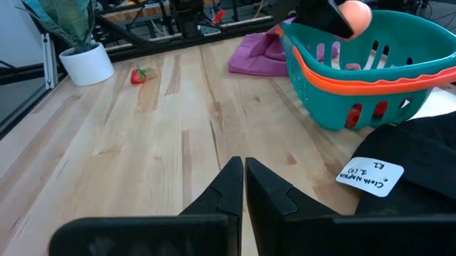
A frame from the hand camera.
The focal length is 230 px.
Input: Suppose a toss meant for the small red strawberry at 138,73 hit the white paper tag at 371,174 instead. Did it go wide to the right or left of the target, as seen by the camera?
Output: right
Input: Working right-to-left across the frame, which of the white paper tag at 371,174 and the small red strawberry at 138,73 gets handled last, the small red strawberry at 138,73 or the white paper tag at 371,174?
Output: the small red strawberry
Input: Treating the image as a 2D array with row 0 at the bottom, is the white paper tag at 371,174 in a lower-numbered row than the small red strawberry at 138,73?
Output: yes
